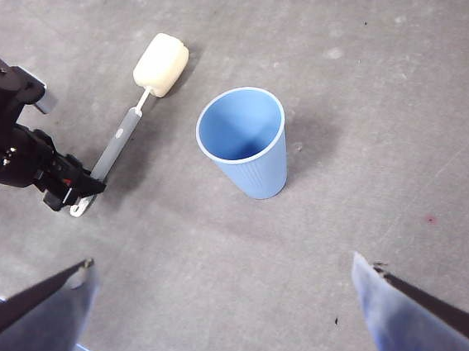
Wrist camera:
Q1. I'm about to grab the cup. How wide is it? Use m. Tell me briefly.
A1. The cup: about 0.079 meters.

Q2. Find which of the brush and the cup lies farther from the camera. Answer in a sentence.
A2. The brush is more distant.

Q3. what's the real distance the brush @ (119, 140) to the cup @ (243, 140)
Use m. Answer in a sentence.
A3. My estimate is 0.189 meters.

